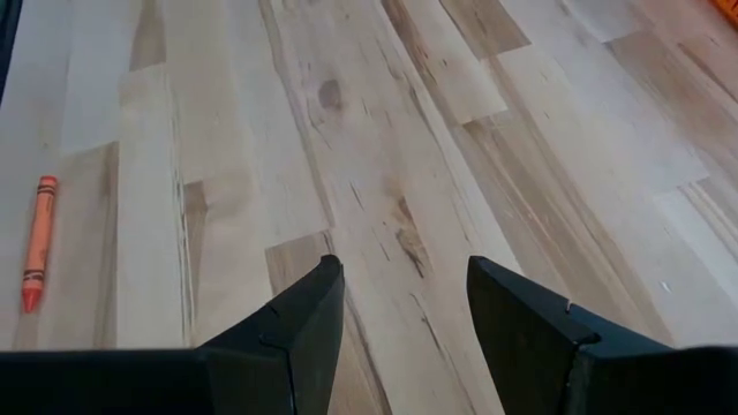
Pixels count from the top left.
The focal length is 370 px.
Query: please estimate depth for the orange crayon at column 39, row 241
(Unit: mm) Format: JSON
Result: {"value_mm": 228}
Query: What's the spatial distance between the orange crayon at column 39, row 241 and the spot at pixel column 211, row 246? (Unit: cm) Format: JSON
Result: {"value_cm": 10.9}
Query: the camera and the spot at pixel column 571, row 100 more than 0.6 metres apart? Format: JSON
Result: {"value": false}
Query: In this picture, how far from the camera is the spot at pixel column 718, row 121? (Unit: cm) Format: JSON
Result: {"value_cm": 23.1}
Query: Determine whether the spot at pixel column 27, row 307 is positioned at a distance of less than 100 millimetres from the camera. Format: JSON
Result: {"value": false}
